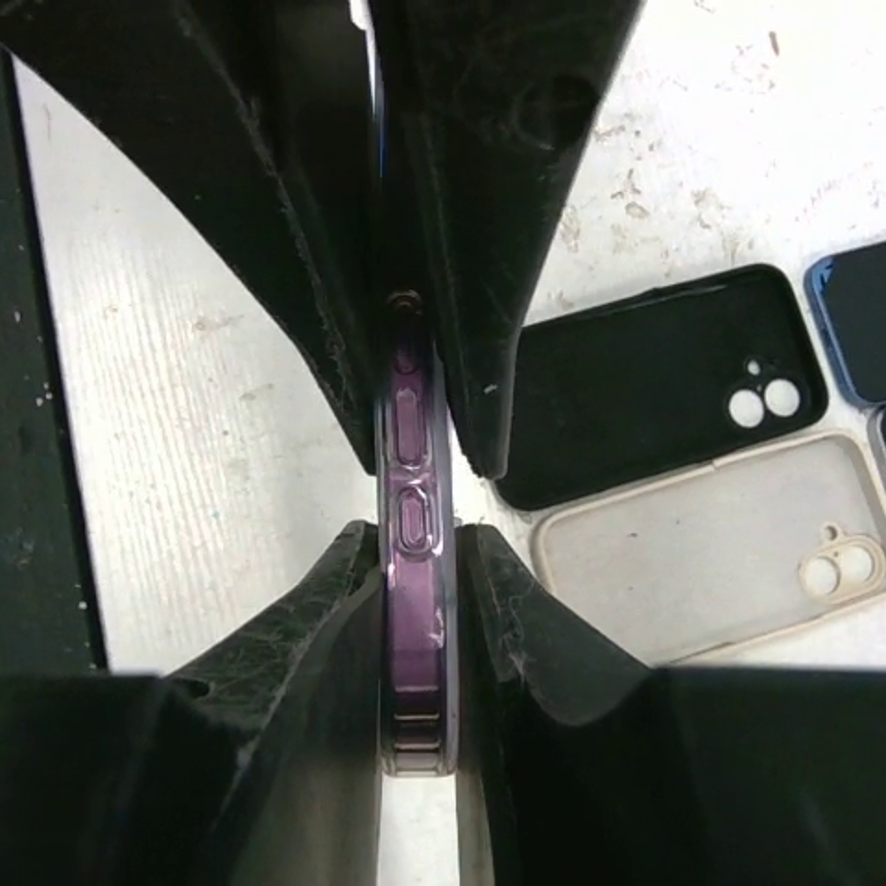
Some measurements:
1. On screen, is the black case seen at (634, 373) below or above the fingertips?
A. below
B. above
B.
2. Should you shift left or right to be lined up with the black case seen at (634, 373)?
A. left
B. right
B.
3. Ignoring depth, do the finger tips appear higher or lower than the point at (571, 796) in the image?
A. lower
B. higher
B.
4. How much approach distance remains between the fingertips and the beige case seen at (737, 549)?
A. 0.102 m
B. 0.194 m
A.
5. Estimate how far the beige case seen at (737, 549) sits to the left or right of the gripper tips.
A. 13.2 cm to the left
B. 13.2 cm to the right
B.
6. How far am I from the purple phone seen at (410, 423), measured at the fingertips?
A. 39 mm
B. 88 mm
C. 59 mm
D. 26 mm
A.
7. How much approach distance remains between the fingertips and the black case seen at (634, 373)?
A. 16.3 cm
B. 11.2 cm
A.
